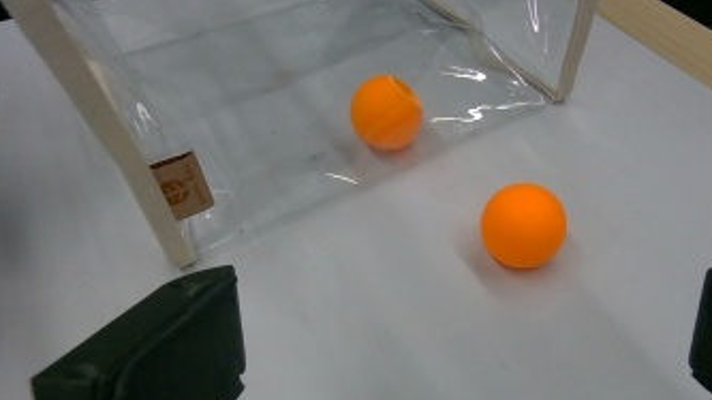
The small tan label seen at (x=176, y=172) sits 18.8 cm from the camera.
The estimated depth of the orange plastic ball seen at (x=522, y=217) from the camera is 20.7 cm.
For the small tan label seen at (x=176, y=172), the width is 1.7 cm.
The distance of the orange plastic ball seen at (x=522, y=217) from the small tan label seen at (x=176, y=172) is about 14.7 cm.
